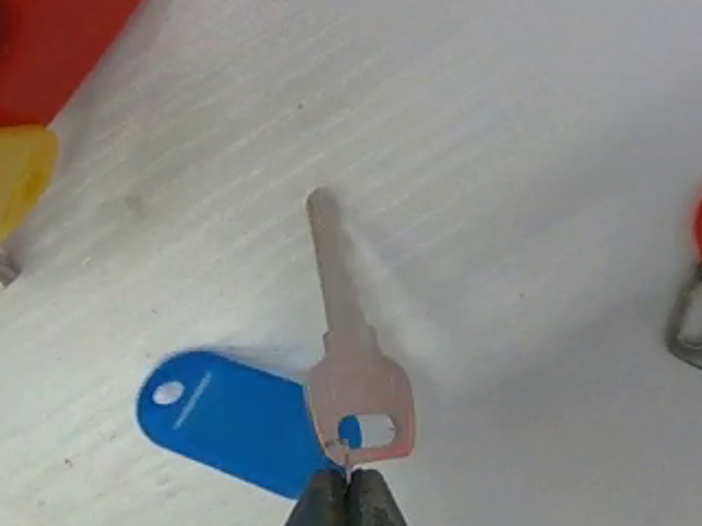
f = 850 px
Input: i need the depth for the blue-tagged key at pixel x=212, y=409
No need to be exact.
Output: 0.17 meters.
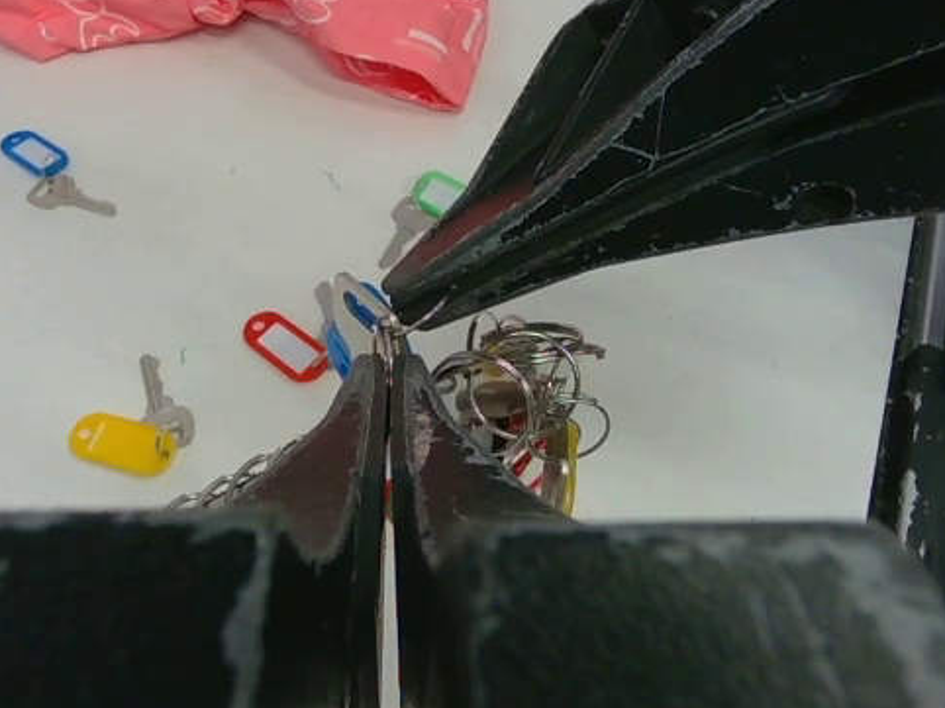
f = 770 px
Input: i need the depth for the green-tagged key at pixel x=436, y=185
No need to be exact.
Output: 0.43 meters.
